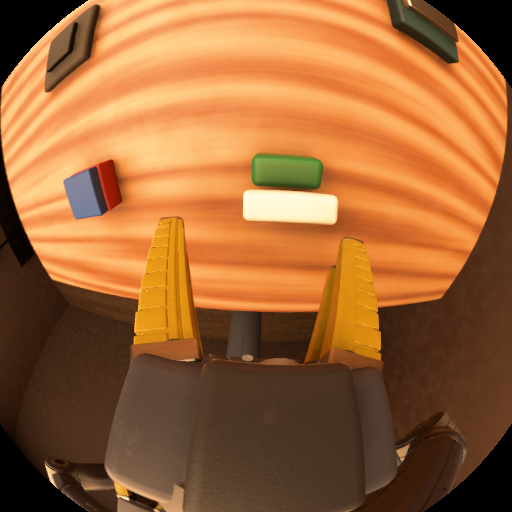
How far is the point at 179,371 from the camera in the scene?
0.044 meters

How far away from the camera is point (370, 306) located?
0.076 meters

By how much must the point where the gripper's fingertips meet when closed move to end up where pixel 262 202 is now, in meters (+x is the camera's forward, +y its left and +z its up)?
(-0.038, 0.001, 0.026)

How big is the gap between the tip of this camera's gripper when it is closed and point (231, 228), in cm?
5.9

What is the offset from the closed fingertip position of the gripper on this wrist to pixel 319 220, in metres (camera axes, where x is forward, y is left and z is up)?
(-0.036, -0.035, 0.016)

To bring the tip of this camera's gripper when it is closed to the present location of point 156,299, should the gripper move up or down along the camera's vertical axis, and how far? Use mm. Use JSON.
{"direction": "down", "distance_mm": 25}

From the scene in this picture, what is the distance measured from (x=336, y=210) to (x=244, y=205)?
59mm

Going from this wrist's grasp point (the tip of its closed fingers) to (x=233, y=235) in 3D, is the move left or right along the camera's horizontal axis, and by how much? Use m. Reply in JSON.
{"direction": "left", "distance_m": 0.029}

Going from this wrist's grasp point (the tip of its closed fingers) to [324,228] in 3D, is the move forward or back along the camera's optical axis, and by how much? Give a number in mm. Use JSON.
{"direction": "forward", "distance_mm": 40}

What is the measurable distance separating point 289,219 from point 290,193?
0.016 meters

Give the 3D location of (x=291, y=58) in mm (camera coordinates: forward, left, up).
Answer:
(87, -29, 163)

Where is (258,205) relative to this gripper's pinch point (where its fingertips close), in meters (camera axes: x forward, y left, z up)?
(-0.038, 0.003, 0.024)

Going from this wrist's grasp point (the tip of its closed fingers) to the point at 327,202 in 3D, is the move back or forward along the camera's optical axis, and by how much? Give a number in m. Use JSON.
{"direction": "back", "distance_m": 0.040}

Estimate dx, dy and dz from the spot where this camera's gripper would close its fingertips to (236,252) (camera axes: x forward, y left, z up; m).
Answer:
(0.064, 0.027, -0.002)

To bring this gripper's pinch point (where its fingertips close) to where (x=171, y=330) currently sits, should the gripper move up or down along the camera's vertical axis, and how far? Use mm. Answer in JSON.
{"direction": "down", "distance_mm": 34}

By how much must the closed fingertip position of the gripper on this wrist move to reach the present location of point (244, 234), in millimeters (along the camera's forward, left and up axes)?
(49, 17, 16)

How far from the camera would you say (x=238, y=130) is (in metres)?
0.131

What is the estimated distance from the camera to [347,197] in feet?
0.534

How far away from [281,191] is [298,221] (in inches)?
0.85

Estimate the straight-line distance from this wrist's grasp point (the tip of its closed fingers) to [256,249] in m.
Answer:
0.060
